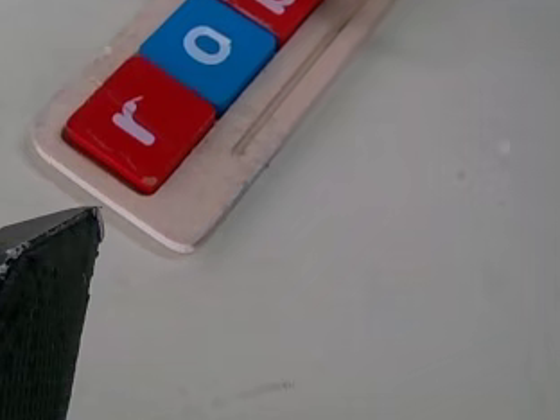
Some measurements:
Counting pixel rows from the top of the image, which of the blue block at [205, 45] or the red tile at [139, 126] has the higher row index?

The red tile

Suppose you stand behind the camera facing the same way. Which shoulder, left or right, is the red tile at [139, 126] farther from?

Right

